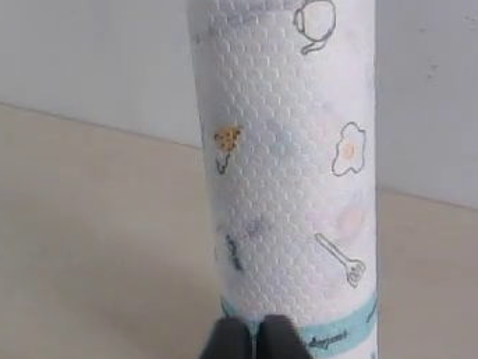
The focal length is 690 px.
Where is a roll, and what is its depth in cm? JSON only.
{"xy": [280, 14], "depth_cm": 26.0}
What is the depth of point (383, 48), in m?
0.544
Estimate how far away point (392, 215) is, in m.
0.561
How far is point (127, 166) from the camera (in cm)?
71.7
